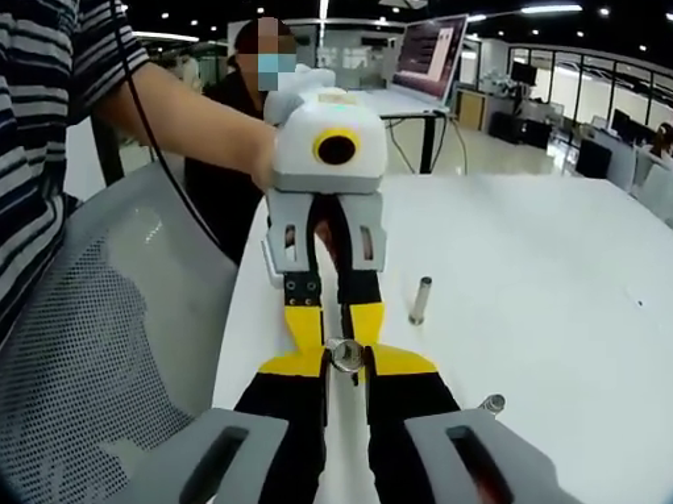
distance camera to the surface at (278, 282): 174 mm
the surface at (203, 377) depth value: 241 mm
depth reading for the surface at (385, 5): 3756 mm
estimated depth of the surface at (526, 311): 278 mm
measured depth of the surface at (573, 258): 346 mm
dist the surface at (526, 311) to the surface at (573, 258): 192 mm
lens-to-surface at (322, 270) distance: 356 mm
